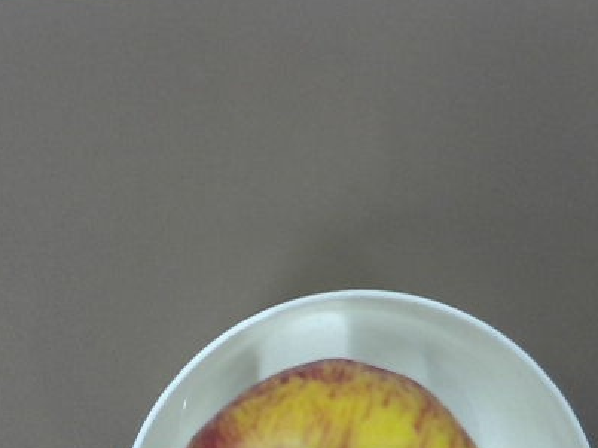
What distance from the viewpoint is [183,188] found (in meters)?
0.223

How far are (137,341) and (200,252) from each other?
3.5 cm

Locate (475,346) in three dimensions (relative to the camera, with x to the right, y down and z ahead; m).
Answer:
(0.052, 0.036, 0.209)

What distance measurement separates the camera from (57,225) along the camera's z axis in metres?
0.223

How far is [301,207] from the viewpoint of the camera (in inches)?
8.79

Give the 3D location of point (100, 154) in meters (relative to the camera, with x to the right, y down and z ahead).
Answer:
(-0.065, -0.023, 0.222)

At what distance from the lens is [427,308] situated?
0.206 metres

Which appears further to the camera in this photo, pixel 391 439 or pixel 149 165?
pixel 149 165

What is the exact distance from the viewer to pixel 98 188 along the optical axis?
8.76 inches

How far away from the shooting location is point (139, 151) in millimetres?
222

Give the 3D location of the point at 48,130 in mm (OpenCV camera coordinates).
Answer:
(-82, -31, 222)

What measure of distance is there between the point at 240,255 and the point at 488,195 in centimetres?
8.2

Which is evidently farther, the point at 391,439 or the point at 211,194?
the point at 211,194

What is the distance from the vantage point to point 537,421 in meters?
0.208

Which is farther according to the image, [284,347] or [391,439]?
[284,347]

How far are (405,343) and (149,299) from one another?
0.082 metres

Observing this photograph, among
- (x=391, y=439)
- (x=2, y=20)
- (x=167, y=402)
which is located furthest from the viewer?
(x=2, y=20)

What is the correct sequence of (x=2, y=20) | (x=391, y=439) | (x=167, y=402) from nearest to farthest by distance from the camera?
1. (x=391, y=439)
2. (x=167, y=402)
3. (x=2, y=20)

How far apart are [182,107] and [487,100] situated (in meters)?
0.099

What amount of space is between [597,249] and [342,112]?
0.302 feet

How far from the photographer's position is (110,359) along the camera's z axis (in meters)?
0.224

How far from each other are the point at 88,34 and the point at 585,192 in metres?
0.169

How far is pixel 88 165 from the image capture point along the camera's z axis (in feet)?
0.729
